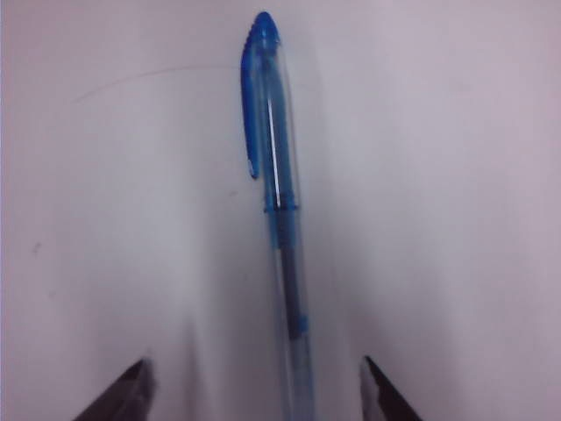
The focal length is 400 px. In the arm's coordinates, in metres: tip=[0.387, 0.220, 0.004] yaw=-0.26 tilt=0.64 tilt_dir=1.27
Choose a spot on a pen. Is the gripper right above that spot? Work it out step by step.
Pen: pixel (285, 264)
Where the gripper would land: (259, 322)
Offset right in the picture ≈ 0.009 m
Offset up in the picture ≈ 0.022 m
Picture right, in the arm's axes = (cos(yaw), sin(yaw)) = (cos(-0.26), sin(-0.26)) = (0.966, -0.257)
Picture up, in the arm's axes = (-sin(yaw), cos(yaw)) = (0.257, 0.966)
Move = offset right × picture right + offset up × picture up = 0.009 × (0.966, -0.257) + 0.022 × (0.257, 0.966) = (0.014, 0.019) m
New position = tip + move = (0.387, 0.220) + (0.014, 0.019) = (0.401, 0.239) m
Length of the move = √(0.014² + 0.019²) = 0.024 m
Lined up (within 0.02 m)? 0.024 ≥ 0.02, so no
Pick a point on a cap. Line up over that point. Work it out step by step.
Cap: pixel (267, 115)
Where the gripper would land: (259, 322)
Offset right in the picture ≈ 0.001 m
Offset up in the picture ≈ 0.074 m
Picture right, in the arm's axes = (cos(yaw), sin(yaw)) = (cos(-0.26), sin(-0.26)) = (0.966, -0.257)
Picture up, in the arm's axes = (-sin(yaw), cos(yaw)) = (0.257, 0.966)
Move = offset right × picture right + offset up × picture up = 0.001 × (0.966, -0.257) + 0.074 × (0.257, 0.966) = (0.020, 0.071) m
New position = tip + move = (0.387, 0.220) + (0.020, 0.071) = (0.407, 0.291) m
Length of the move = √(0.020² + 0.071²) = 0.074 m
Lined up before the move (within 0.02 m)? 0.074 ≥ 0.02, so no
